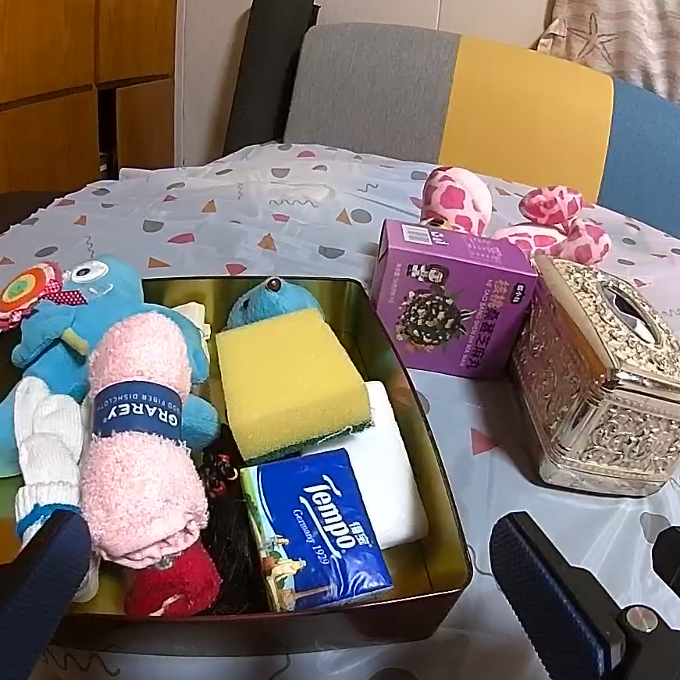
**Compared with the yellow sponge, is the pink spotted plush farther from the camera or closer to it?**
farther

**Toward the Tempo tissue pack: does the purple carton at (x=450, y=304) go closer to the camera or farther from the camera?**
closer

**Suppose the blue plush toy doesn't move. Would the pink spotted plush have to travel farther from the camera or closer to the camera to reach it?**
closer

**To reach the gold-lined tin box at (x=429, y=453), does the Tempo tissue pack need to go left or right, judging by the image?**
right

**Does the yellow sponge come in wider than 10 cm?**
No.

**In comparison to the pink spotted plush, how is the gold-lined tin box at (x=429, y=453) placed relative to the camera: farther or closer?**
closer

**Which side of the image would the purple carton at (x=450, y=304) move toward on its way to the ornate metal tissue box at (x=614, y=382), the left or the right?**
right

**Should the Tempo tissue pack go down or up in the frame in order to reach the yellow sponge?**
up

